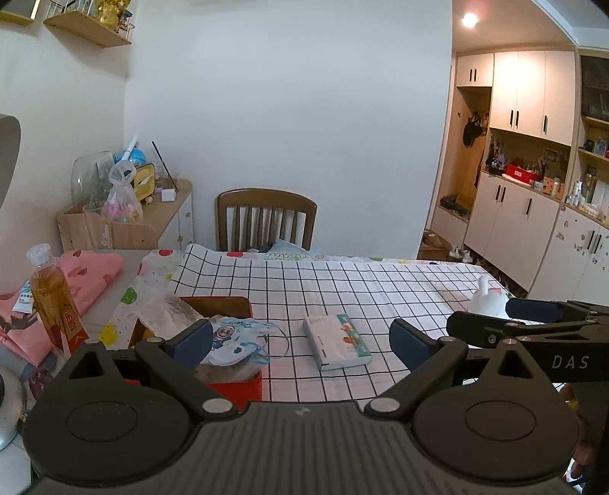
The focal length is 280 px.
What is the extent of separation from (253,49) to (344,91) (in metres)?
0.46

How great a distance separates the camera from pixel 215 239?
1.37 metres

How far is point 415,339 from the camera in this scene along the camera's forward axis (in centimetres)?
10.9

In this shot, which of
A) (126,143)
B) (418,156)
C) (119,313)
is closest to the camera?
(119,313)

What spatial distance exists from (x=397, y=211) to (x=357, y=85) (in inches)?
27.41

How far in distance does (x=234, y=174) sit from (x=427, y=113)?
1039 millimetres

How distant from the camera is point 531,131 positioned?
1.63 metres

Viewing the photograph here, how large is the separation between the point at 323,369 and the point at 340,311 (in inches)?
6.46

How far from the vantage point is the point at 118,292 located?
0.51 meters

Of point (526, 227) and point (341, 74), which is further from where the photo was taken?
point (526, 227)

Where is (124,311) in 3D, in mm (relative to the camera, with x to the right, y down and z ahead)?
(-340, 109, 464)

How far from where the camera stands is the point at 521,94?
5.321ft

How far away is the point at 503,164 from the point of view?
2161 millimetres

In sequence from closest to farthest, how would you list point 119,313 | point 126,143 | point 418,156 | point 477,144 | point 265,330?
point 265,330, point 119,313, point 126,143, point 418,156, point 477,144

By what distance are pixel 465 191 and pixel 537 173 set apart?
1056 mm

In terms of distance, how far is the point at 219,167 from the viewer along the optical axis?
1.23 m

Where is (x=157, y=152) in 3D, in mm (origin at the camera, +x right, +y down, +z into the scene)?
(-618, -435, 1050)

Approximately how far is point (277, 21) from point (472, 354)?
140.7 centimetres

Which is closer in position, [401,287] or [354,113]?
[401,287]

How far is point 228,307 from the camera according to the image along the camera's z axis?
46.2cm

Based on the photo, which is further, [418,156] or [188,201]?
[418,156]

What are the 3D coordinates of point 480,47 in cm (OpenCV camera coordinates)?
(187.1, -215.9, 193.1)

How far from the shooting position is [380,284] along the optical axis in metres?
0.66
